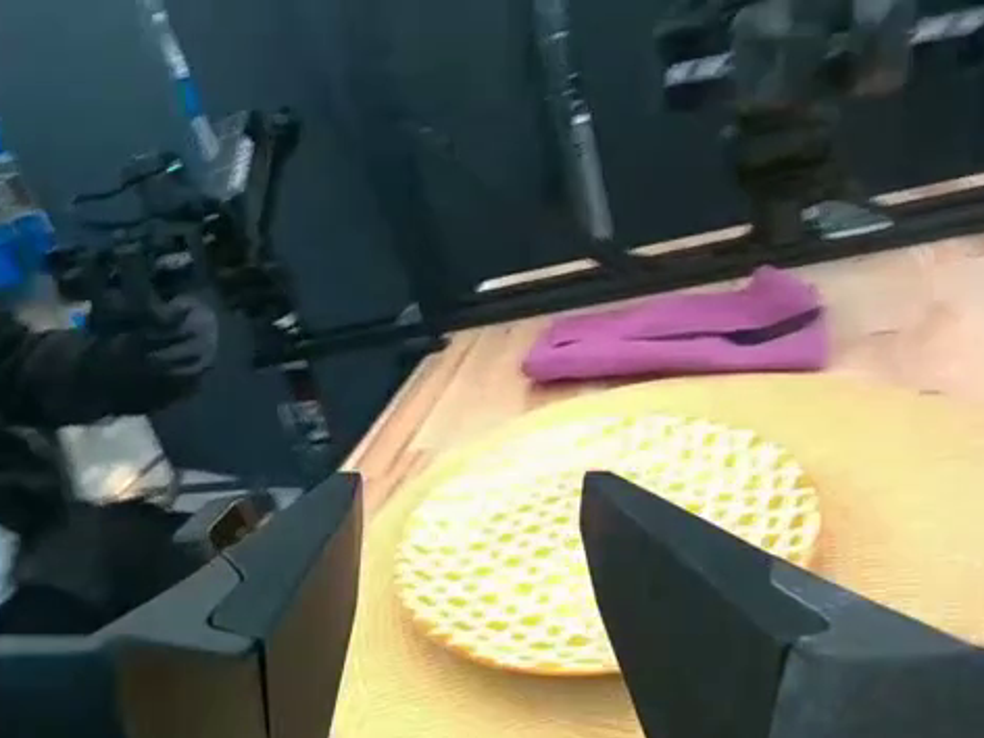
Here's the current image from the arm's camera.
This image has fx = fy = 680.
Which direction along the image's vertical axis must the gripper shift to point at the plate at pixel <538, 547>?
=> down
Gripper needs to go left or right to reach the plate at pixel <538, 547>?
=> right
How far forward is the plate at pixel <538, 547>, measured from the fingertips along where the gripper points (inches)? Round it.
=> about 9 in
